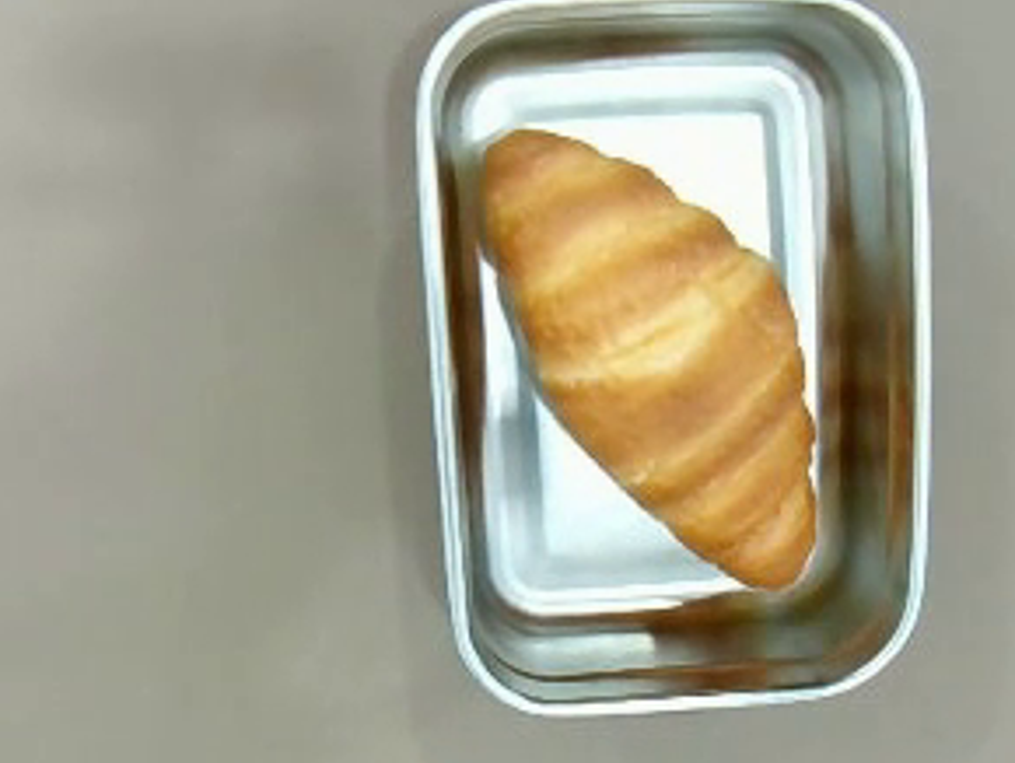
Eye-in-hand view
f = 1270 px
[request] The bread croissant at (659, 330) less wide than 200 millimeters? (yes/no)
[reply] yes
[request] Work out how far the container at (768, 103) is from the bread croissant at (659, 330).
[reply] roughly 86 millimeters
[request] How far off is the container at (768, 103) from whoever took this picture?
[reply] roughly 335 millimeters
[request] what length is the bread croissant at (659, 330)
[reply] roughly 127 millimeters
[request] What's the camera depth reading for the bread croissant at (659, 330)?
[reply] roughly 308 millimeters
